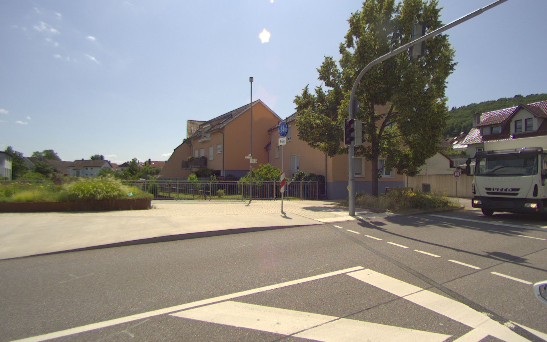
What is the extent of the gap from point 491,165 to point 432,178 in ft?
57.4

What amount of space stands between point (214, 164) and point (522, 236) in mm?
29090

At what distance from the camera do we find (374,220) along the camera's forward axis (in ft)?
29.3

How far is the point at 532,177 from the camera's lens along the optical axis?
10002mm

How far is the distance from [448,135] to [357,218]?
70160 mm

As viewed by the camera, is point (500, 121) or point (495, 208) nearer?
point (495, 208)

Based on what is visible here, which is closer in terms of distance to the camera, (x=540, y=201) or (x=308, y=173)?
(x=540, y=201)

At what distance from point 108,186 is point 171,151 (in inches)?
1517

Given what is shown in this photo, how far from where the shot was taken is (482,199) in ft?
37.3

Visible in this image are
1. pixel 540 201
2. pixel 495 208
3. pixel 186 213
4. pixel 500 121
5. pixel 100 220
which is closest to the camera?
pixel 100 220

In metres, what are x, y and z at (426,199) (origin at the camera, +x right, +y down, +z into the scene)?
(7.01, 1.17, 13.01)

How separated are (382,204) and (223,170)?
2172 cm

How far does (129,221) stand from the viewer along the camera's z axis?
24.9 feet

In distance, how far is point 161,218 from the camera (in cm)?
787

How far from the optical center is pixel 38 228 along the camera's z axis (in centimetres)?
701

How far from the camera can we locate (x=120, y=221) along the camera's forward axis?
7.43m

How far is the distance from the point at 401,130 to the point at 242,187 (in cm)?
1248

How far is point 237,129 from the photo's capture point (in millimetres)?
31407

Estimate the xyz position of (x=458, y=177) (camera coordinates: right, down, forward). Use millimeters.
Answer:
(16916, 361, 25960)

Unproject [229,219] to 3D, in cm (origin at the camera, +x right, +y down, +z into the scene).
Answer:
(-135, 129, 821)

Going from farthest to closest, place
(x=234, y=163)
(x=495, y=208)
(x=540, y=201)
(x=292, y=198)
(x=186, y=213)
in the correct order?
(x=234, y=163) > (x=292, y=198) > (x=495, y=208) > (x=540, y=201) > (x=186, y=213)

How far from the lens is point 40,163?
79818 mm
